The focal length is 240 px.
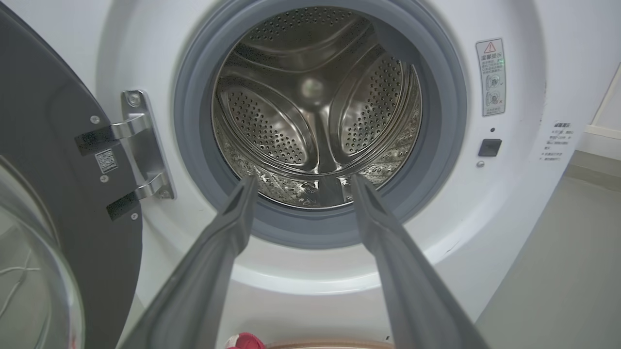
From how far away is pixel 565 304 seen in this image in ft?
1.901

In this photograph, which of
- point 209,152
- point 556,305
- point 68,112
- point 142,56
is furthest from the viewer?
point 556,305

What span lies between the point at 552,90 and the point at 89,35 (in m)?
0.466

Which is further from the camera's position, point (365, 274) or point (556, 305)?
point (556, 305)

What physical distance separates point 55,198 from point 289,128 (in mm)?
539

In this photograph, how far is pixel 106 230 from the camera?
0.241 m

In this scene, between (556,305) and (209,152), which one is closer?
(209,152)

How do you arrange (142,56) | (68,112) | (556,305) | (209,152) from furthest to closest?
(556,305) > (209,152) > (142,56) > (68,112)

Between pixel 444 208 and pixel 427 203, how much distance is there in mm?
27

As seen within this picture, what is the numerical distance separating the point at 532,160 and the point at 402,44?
205mm

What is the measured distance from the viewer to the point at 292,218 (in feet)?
1.314

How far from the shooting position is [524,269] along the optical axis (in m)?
0.682

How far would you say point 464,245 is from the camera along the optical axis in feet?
1.096

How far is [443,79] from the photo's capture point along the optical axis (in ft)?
0.816

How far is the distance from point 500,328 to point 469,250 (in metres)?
0.400

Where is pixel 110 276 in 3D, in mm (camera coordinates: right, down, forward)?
(-214, 117, 250)

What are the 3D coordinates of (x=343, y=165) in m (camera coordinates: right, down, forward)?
(0.107, -0.010, 0.738)

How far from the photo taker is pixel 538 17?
206 mm

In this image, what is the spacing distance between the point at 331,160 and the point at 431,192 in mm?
430

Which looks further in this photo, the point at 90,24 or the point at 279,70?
the point at 279,70

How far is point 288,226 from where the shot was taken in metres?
0.370

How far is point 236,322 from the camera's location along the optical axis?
1.421 ft

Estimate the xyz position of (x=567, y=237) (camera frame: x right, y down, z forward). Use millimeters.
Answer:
(900, 241, 784)
